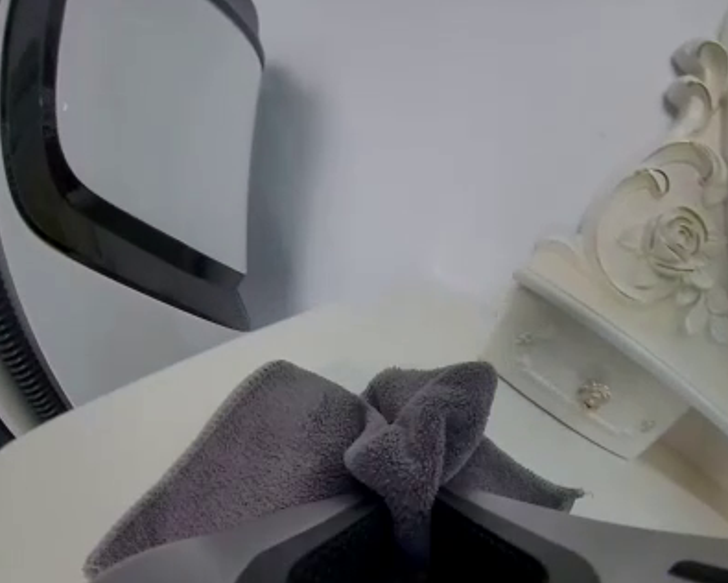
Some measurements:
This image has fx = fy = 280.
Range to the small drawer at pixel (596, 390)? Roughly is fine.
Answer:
~15 centimetres
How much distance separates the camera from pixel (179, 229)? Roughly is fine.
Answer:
~28 centimetres
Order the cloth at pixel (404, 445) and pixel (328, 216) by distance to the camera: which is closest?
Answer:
The cloth at pixel (404, 445)
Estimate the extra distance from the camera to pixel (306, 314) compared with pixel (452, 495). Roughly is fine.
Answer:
~15 centimetres
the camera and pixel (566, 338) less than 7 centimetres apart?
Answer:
No
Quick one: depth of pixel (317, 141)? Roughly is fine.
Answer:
~45 centimetres
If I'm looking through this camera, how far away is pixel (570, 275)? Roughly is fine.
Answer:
~25 centimetres
